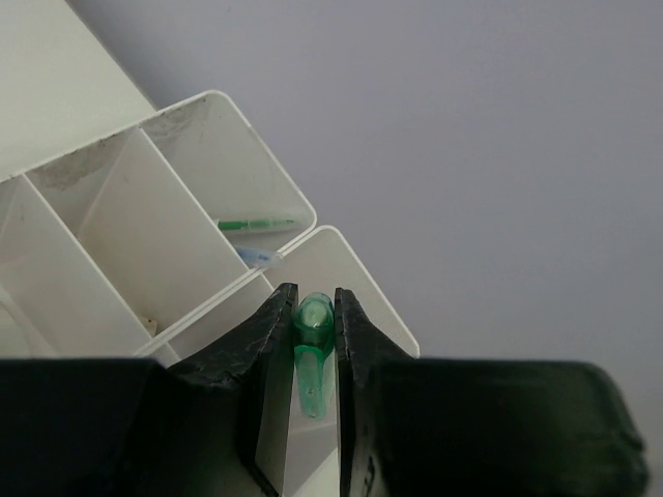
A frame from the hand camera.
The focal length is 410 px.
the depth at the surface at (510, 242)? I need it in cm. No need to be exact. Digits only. 34
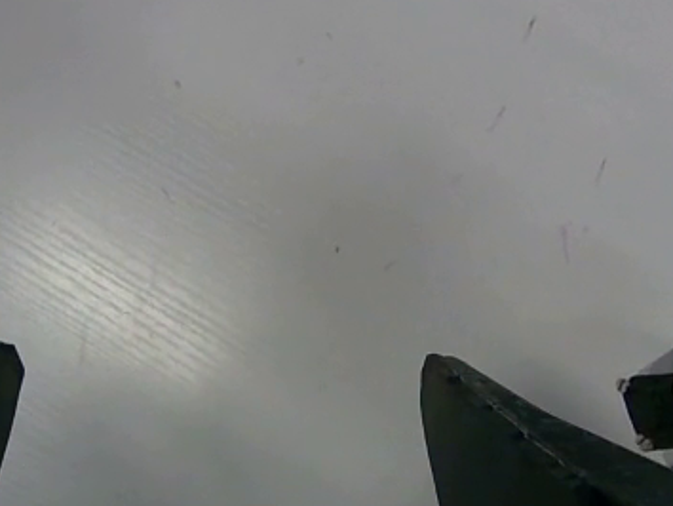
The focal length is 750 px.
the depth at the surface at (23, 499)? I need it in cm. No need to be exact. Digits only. 32
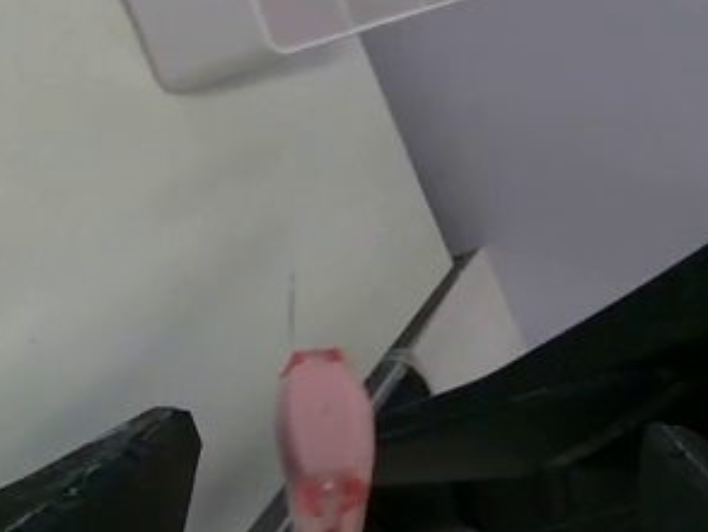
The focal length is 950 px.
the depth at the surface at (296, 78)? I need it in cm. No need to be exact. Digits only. 62
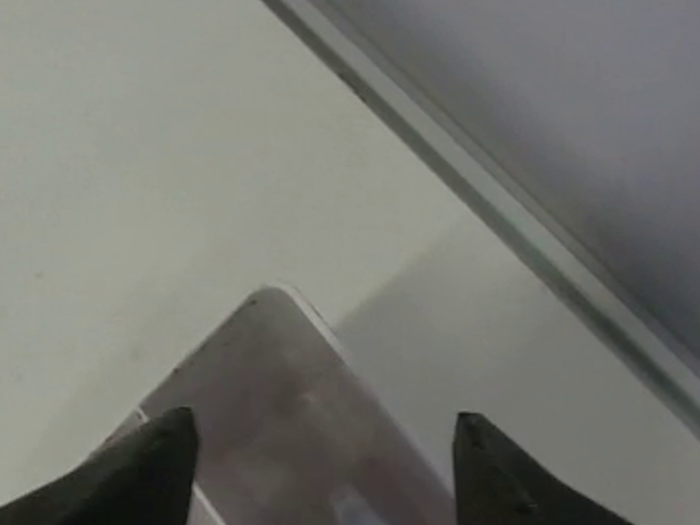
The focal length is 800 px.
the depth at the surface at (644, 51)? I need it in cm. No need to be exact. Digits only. 25
